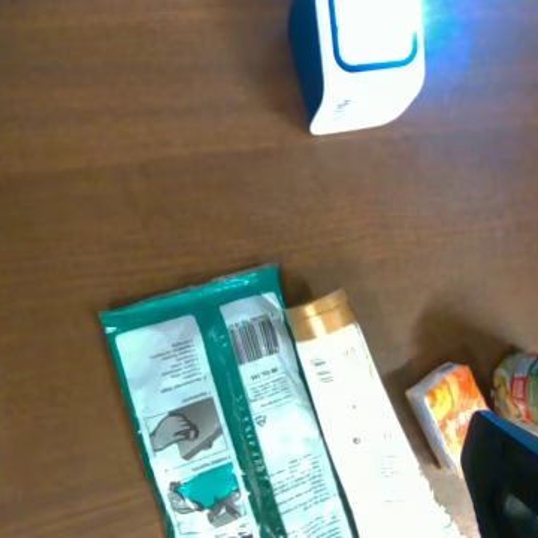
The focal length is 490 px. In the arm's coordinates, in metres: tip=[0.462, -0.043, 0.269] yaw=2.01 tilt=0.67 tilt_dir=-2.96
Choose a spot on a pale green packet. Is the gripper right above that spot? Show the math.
Pale green packet: pixel (233, 453)
Spot straight below the gripper: (153, 381)
Offset right in the image: about 0.059 m
Offset up in the image: about -0.051 m
Image right, in the arm's axes = (cos(yaw), sin(yaw)) = (cos(2.01), sin(2.01)) = (-0.425, 0.905)
Image up, in the arm's axes = (-sin(yaw), cos(yaw)) = (-0.905, -0.425)
Move = offset right * image right + offset up * image up = 0.059 * (-0.425, 0.905) + (-0.051) * (-0.905, -0.425) = (0.021, 0.075) m
Goal = tip + move = (0.462, -0.043) + (0.021, 0.075) = (0.483, 0.032) m
Length of the move = sqrt(0.021^2 + 0.075^2) = 0.078 m
Lined up (within 0.02 m)? 0.078 >= 0.02, so no
